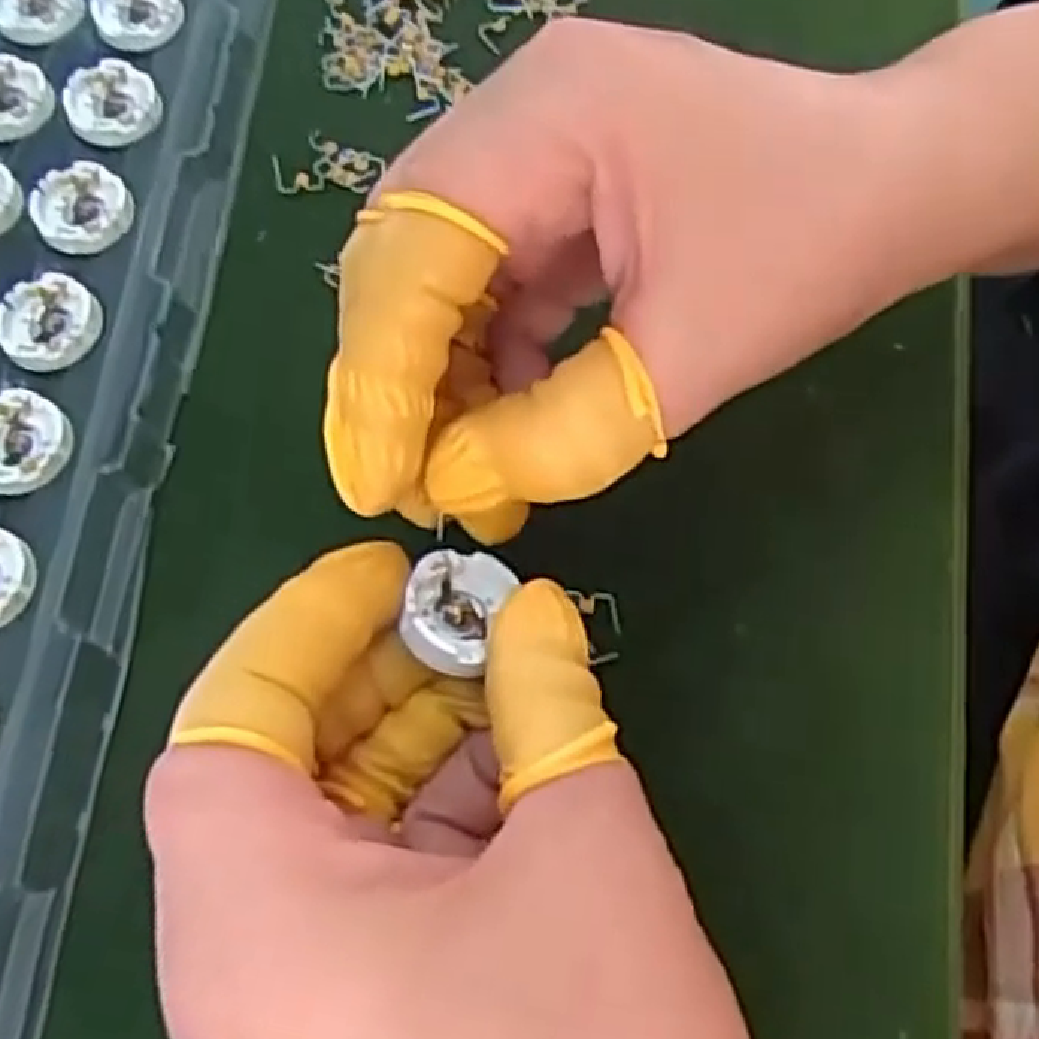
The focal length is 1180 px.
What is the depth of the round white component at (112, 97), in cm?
30.2
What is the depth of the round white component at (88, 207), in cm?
28.8
